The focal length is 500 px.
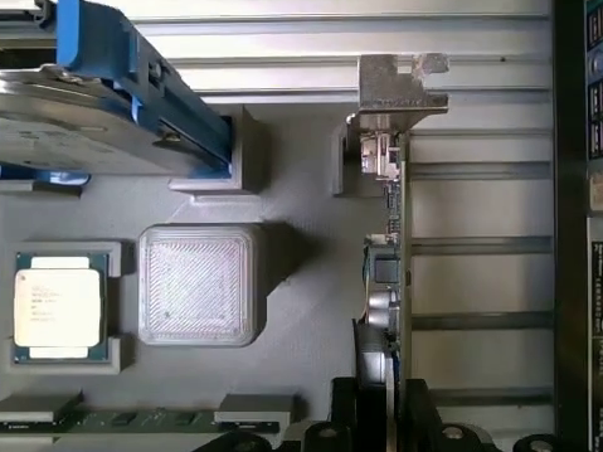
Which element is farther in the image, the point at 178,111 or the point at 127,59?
the point at 178,111

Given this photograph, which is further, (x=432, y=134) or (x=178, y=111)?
(x=432, y=134)

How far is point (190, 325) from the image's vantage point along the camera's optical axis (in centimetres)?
11.4

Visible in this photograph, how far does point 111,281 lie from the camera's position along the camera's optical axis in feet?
0.844

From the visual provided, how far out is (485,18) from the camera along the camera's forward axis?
0.823 ft

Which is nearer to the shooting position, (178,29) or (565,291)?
(565,291)

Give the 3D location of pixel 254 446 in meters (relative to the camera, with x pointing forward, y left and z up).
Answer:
(0.094, 0.008, -0.041)

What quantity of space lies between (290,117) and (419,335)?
0.131m

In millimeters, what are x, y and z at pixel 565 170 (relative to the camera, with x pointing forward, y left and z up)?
(231, -129, 27)

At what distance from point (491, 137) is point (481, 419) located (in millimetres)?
146

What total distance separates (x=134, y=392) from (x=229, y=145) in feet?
0.450

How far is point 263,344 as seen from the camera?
0.833ft

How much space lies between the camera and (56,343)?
0.247 metres

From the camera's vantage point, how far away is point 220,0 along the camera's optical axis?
0.866 ft

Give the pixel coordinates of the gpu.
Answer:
(388, 212)

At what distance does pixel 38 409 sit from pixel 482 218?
9.16 inches

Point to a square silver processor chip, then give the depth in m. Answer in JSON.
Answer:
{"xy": [59, 299], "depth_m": 0.247}

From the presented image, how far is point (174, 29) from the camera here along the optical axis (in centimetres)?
26.7

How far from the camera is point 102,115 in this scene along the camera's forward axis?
129mm
